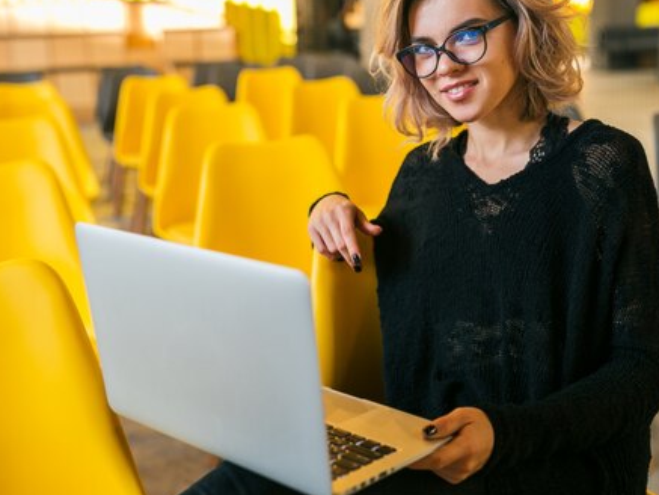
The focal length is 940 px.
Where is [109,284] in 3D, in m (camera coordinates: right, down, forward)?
(-0.27, 0.05, 1.16)

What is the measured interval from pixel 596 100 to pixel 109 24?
6.70 metres

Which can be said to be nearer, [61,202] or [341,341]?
[341,341]

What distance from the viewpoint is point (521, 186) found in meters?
1.41

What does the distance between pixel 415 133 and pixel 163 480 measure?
143 cm

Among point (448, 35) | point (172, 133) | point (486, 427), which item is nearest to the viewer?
point (486, 427)

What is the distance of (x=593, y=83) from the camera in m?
12.5

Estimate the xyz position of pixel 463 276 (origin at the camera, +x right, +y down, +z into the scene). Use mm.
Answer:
(205, 45, 1445)

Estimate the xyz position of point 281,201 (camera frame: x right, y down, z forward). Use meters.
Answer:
(-0.14, -0.13, 2.68)

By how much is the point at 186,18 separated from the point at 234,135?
10.6m

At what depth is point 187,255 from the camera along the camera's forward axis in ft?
3.32

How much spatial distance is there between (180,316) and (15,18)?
12.8 m

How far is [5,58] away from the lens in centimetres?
1241

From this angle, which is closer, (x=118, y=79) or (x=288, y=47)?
(x=118, y=79)

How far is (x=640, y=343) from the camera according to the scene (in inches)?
51.5

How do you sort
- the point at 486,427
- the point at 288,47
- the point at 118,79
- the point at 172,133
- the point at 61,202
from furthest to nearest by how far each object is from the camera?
the point at 288,47 > the point at 118,79 > the point at 172,133 > the point at 61,202 > the point at 486,427

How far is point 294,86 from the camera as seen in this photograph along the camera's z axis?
4.92m

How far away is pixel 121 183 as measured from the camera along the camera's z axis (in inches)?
230

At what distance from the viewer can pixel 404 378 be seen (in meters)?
1.53

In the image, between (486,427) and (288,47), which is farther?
(288,47)

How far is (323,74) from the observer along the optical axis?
24.2 ft

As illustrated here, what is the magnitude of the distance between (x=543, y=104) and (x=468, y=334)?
378 mm

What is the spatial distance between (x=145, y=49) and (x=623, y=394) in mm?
12818
